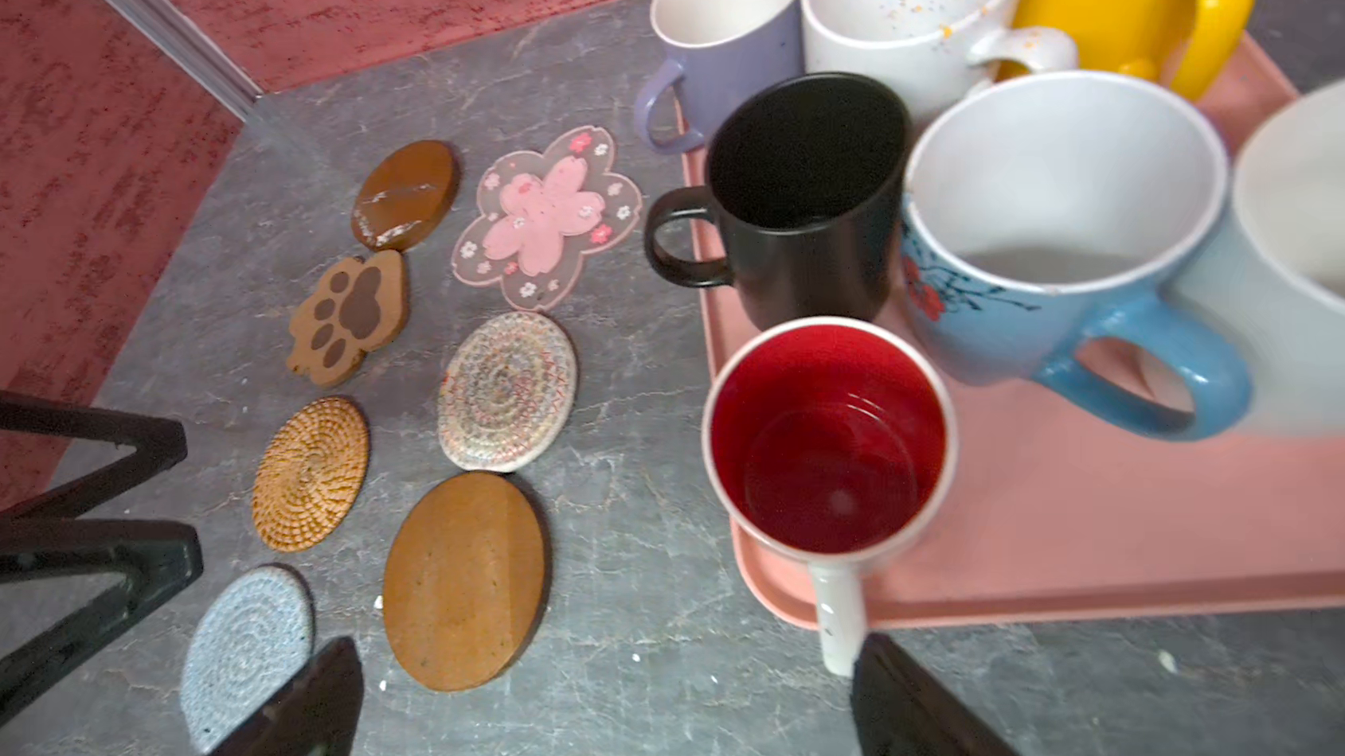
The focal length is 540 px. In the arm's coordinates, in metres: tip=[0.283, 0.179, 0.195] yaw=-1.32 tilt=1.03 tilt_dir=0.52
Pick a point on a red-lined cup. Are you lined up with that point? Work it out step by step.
Red-lined cup: pixel (828, 440)
Going straight down, the gripper lands at: (759, 676)
Offset right in the image ≈ 0.049 m
Offset up in the image ≈ 0.093 m
Image right, in the arm's axes = (cos(yaw), sin(yaw)) = (cos(-1.32), sin(-1.32)) = (0.248, -0.969)
Image up, in the arm's axes = (-sin(yaw), cos(yaw)) = (0.969, 0.248)
Move = offset right × image right + offset up × image up = 0.049 × (0.248, -0.969) + 0.093 × (0.969, 0.248) = (0.102, -0.024) m
Target = tip + move = (0.283, 0.179) + (0.102, -0.024) = (0.385, 0.155) m
Distance to move = √(0.102² + (-0.024)²) = 0.105 m
Lined up (within 0.02 m)? 0.105 ≥ 0.02, so no
